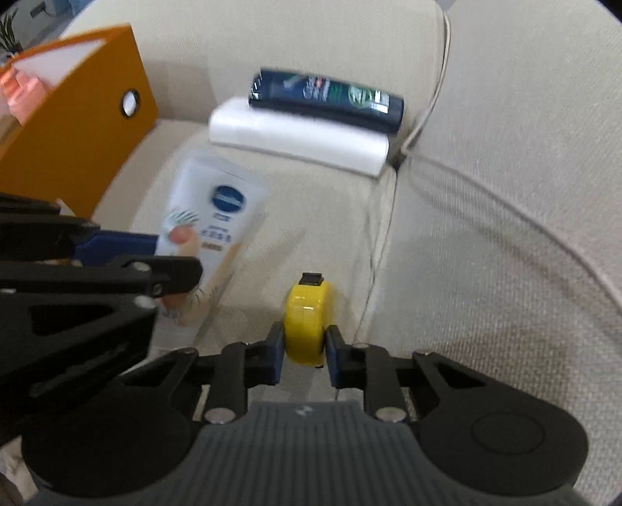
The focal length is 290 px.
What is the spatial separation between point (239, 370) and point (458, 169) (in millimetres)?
174

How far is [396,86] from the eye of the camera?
0.243m

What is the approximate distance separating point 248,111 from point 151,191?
4.50 inches

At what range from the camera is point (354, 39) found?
0.765 feet

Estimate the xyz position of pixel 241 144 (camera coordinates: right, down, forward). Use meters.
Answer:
(-0.063, -0.110, 0.250)

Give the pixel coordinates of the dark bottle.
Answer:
(327,99)

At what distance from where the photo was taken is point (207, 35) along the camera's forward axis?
0.229m

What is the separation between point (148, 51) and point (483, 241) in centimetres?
37.7

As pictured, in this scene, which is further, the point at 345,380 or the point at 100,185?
the point at 100,185

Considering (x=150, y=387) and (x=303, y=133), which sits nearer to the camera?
(x=150, y=387)

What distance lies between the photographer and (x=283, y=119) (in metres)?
0.240

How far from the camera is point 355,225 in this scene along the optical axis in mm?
241

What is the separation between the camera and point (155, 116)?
9.69 inches

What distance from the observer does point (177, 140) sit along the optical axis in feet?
0.822

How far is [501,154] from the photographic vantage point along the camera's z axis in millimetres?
130

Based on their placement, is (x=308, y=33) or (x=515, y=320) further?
(x=308, y=33)

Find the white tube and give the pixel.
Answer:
[202, 249]

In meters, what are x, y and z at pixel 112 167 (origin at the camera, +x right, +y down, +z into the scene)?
(-0.185, -0.090, 0.217)

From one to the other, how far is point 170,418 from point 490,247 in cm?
14.6
